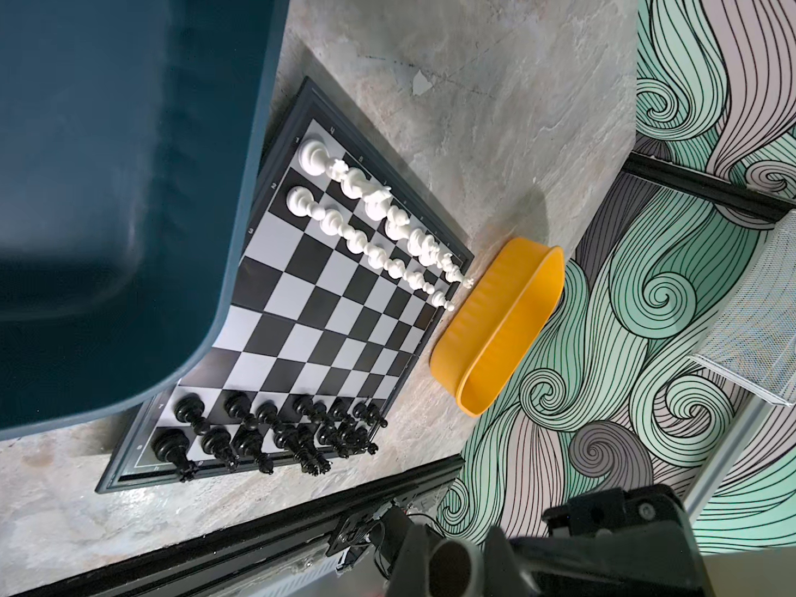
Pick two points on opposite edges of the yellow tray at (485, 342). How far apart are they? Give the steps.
Actual size: about 21.4 cm
Opposite edges: (451, 393), (549, 247)
Size in pixels = sqrt((549 - 451)^2 + (393 - 247)^2) = 176 px
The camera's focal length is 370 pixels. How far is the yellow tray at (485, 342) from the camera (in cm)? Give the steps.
Distance = focal length * actual size / size in pixels = 370 * 21.4 / 176 = 45.0 cm
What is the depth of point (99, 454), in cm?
22.2
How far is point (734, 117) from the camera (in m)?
0.588
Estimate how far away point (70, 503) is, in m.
0.222
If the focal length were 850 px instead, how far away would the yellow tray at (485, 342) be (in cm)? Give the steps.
Distance = focal length * actual size / size in pixels = 850 * 21.4 / 176 = 103.4 cm
